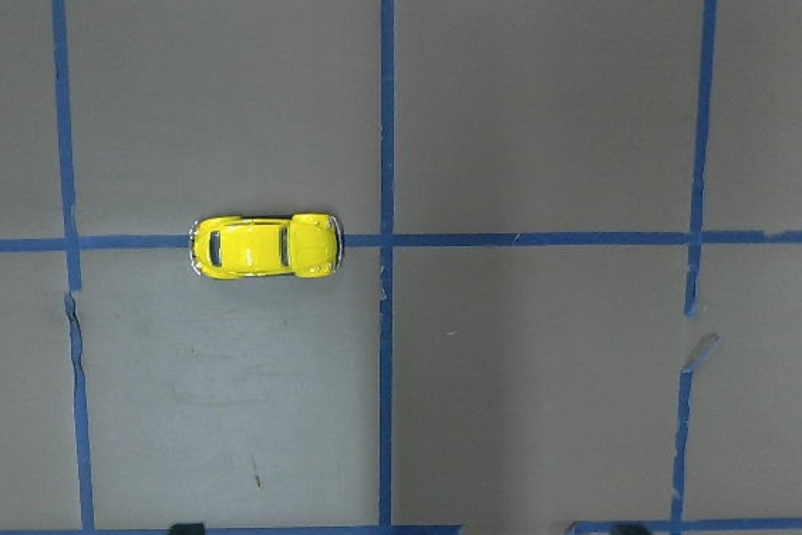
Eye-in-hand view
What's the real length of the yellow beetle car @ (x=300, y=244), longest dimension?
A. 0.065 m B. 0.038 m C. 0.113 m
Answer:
C
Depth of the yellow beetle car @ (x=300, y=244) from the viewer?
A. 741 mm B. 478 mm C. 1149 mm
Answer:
B
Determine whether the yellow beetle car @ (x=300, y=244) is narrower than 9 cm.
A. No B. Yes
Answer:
B
